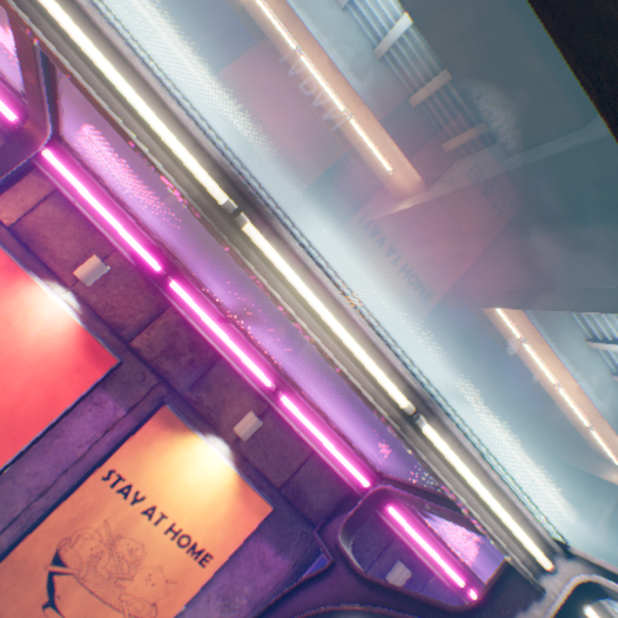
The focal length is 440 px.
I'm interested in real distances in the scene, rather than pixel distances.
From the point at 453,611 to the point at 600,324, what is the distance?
1365 cm

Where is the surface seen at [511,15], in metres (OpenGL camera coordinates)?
(3.78, 5.50, -8.17)

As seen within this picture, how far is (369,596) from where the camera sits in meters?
5.72

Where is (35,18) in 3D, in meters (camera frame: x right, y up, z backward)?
(-1.92, 2.04, -3.00)

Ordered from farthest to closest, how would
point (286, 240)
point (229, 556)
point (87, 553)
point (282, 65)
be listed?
point (282, 65) → point (229, 556) → point (87, 553) → point (286, 240)

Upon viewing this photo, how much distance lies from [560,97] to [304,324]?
833 centimetres

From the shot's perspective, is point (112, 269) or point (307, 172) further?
point (307, 172)

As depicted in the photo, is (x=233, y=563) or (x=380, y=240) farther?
(x=380, y=240)

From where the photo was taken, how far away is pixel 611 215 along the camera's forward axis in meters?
8.49

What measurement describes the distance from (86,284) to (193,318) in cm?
168

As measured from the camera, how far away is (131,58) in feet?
10.1

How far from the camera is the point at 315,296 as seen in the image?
3.71 m

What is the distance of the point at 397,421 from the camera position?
3.98 meters

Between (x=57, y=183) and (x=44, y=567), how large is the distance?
221 inches

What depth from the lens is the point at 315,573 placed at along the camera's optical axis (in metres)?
6.58

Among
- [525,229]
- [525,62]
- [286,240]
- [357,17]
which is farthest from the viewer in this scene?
[357,17]

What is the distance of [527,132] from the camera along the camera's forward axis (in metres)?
9.80

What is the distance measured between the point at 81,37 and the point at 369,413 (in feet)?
23.4

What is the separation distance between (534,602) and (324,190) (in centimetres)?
2757

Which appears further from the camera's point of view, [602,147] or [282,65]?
[282,65]

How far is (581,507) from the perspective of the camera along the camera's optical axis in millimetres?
20672

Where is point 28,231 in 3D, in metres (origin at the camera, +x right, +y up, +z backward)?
(-4.20, 1.16, -6.46)

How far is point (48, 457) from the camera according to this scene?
6.68 m
